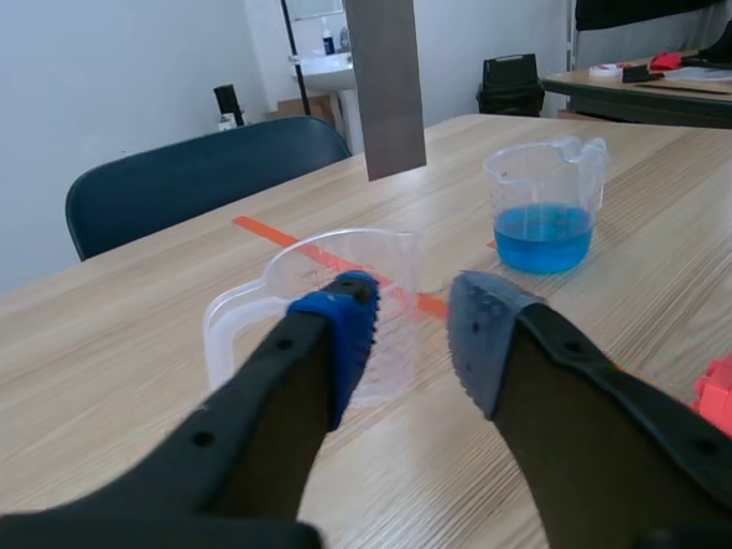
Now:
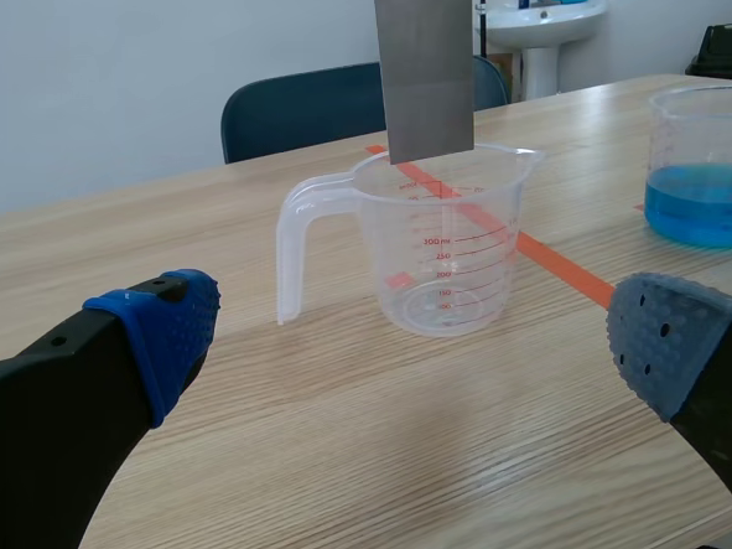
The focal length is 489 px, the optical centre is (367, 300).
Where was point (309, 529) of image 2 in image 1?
out of view
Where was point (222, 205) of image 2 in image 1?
[100, 309]
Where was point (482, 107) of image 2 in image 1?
[328, 162]
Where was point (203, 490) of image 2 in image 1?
out of view
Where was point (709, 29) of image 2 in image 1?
[485, 62]
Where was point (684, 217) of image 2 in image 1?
[529, 253]
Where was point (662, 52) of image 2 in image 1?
[454, 83]
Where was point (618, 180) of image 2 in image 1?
[466, 221]
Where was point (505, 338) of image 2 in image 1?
[427, 390]
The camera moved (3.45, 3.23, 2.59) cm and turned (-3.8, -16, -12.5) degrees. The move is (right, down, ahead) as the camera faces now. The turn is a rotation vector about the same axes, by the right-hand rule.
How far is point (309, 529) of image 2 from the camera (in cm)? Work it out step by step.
In image 1: out of view, so can't triangulate
Estimated depth ≈ 18.3 cm
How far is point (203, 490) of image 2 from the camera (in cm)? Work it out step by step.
In image 1: out of view, so can't triangulate
Estimated depth ≈ 20.4 cm
